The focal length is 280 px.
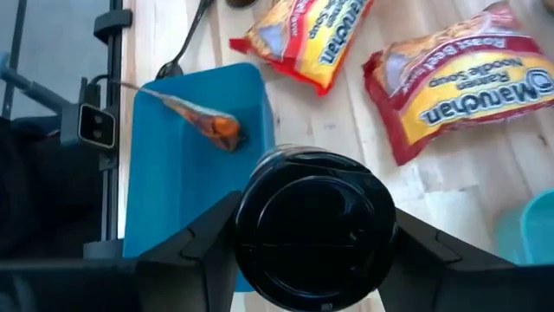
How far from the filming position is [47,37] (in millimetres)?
1708

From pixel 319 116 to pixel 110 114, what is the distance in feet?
0.809

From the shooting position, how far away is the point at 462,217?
0.236 metres

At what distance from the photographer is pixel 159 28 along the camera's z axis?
370mm

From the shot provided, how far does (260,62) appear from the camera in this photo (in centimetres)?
32.1

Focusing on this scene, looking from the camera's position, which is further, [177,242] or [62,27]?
[62,27]

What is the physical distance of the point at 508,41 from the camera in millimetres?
215

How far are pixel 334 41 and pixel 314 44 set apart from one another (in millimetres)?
19

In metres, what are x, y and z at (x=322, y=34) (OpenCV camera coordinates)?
(0.043, -0.116, 0.265)

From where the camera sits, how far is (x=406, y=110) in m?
0.229

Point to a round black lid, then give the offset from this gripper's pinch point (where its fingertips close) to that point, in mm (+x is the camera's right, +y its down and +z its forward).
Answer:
(315, 225), offset (-1, -1, -37)

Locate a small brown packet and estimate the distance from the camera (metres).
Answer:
(208, 121), 0.251 metres

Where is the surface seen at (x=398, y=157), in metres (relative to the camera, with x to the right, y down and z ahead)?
(0.099, 0.000, 0.228)

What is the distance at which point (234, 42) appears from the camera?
289mm

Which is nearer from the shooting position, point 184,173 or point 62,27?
point 184,173

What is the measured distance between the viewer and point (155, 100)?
286 millimetres

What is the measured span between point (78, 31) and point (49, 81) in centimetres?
34.2

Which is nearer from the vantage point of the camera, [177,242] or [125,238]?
[177,242]

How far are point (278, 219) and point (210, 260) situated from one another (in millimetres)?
19
